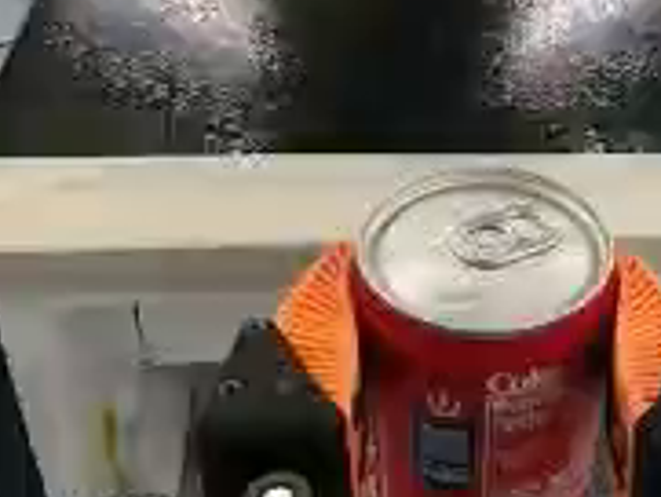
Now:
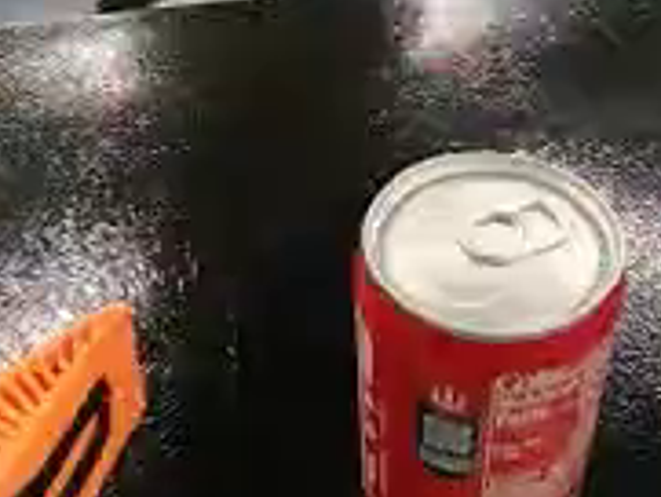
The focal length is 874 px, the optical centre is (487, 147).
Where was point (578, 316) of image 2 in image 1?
moved
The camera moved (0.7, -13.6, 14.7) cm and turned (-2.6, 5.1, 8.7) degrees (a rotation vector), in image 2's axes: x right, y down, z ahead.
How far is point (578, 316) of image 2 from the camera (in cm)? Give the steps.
Same point in image 1: it moved, so can't triangulate
Depth ≈ 16.8 cm
